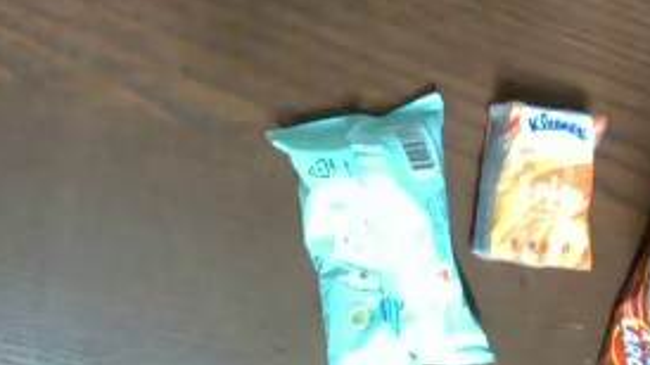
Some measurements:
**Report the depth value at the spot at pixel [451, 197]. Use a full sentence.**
The distance between the lens and the spot at pixel [451, 197] is 379 millimetres.

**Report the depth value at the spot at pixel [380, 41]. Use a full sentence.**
The distance between the lens and the spot at pixel [380, 41] is 372 millimetres.

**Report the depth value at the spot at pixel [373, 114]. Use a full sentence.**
The distance between the lens and the spot at pixel [373, 114] is 371 millimetres.

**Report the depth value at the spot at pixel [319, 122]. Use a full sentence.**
The distance between the lens and the spot at pixel [319, 122] is 358 millimetres.

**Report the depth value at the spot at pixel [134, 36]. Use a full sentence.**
The distance between the lens and the spot at pixel [134, 36] is 348 millimetres.

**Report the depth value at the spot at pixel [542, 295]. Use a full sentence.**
The distance between the lens and the spot at pixel [542, 295] is 388 millimetres.

